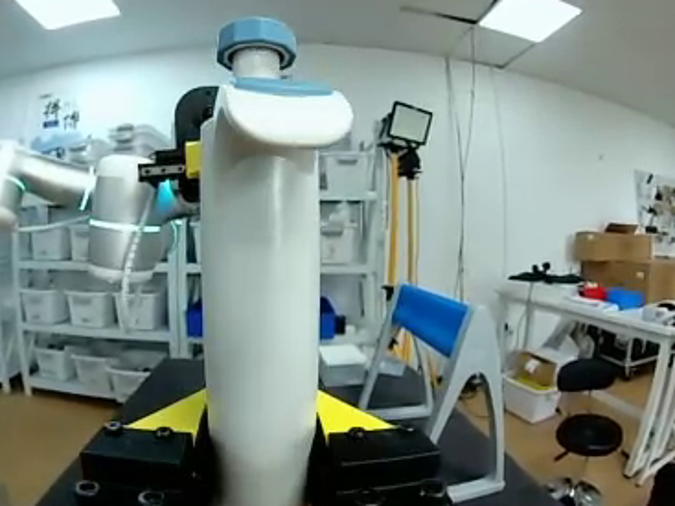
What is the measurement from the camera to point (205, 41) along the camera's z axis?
2.530 metres

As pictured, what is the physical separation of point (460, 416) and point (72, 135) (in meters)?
3.087

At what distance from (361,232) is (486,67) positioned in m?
1.937

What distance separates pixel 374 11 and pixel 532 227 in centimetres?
213.4

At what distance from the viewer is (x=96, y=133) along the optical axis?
244.6cm

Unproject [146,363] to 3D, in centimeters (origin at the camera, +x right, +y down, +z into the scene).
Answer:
(-118.8, 71.1, 217.2)

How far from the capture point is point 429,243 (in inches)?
113.60

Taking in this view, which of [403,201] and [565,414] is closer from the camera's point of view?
[565,414]

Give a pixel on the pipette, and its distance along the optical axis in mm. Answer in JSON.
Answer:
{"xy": [260, 322], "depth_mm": 85}

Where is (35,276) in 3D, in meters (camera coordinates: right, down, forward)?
(-2.269, 0.187, 2.298)

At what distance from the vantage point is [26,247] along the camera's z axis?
6.835 ft

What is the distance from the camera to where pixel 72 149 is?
196.1 cm

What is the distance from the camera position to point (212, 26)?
2.330 m

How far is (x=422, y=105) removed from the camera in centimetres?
287.3

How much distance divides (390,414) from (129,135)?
211.8cm

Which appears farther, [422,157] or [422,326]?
[422,157]

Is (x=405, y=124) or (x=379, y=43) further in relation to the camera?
(x=379, y=43)

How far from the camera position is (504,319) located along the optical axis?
9.483 feet
